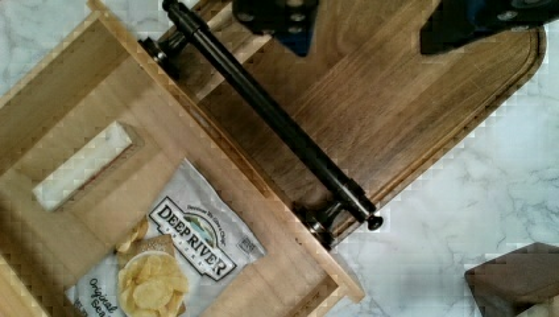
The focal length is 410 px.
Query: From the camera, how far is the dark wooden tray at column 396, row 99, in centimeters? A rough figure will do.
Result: 44 cm.
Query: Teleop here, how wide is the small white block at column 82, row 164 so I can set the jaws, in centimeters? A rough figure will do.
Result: 3 cm.
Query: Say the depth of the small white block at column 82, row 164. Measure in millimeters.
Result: 417 mm.
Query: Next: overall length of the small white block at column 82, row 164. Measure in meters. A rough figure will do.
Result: 0.11 m.
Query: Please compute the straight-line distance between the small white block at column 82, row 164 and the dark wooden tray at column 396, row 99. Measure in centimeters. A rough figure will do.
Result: 34 cm.
